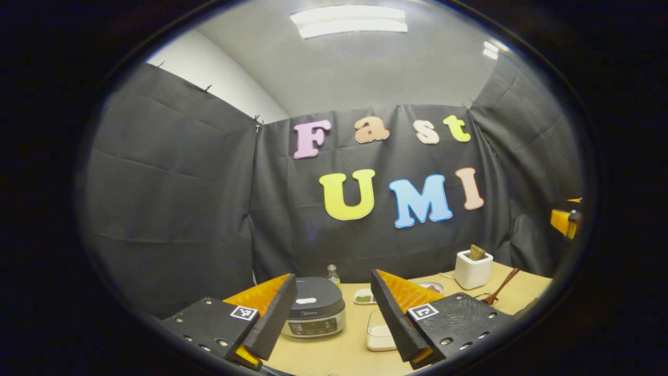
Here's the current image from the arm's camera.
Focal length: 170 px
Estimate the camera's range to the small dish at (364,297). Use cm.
59.0 centimetres

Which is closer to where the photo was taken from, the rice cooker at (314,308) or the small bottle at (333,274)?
the rice cooker

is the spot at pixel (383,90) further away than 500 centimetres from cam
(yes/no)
no

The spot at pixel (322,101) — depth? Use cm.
274.8 centimetres

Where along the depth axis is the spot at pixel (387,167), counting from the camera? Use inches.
39.9 inches

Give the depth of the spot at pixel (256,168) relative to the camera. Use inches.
46.4 inches

